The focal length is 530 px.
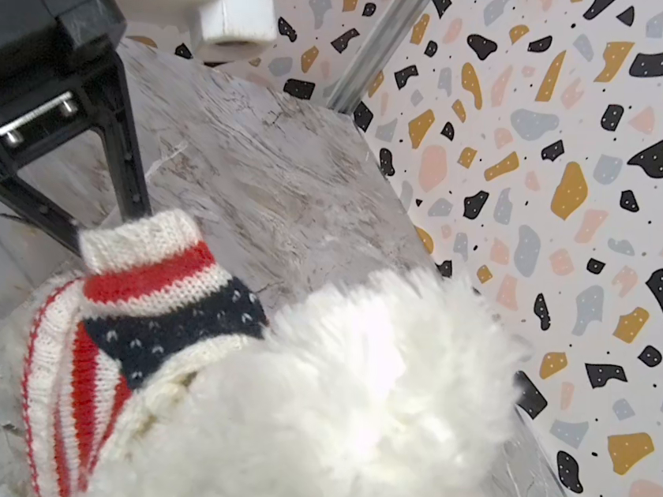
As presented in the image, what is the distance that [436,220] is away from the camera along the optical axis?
0.80 m

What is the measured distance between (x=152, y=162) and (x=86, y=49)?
36.2 cm

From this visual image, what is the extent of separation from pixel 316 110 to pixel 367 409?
764mm

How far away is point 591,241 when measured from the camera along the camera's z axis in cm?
64.9

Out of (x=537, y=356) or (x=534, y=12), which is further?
(x=534, y=12)

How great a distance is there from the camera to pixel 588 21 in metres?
0.68

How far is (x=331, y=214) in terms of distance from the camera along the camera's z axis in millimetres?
669

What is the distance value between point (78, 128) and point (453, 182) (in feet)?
2.14

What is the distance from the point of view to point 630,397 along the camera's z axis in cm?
59.8

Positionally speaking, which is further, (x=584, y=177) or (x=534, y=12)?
(x=534, y=12)

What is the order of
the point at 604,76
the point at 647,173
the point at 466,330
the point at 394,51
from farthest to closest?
the point at 394,51 > the point at 604,76 > the point at 647,173 > the point at 466,330

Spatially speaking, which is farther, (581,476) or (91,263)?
(581,476)

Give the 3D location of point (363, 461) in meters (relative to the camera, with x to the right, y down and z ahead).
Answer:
(0.006, 0.035, 0.090)

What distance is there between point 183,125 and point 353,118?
0.40 meters

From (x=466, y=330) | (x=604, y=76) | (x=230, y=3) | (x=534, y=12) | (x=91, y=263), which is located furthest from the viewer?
(x=534, y=12)

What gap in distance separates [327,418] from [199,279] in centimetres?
9.1

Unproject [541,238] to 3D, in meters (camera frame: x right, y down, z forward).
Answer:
(0.268, -0.007, 0.694)

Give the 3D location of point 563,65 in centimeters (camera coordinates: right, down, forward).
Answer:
(28.5, -20.5, 69.8)

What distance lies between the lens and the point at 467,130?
2.568ft

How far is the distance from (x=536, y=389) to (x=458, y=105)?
1.268 ft

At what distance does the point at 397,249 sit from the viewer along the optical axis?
0.71 meters

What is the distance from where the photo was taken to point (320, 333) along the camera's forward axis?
0.382 ft

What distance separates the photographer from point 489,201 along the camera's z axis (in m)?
0.75
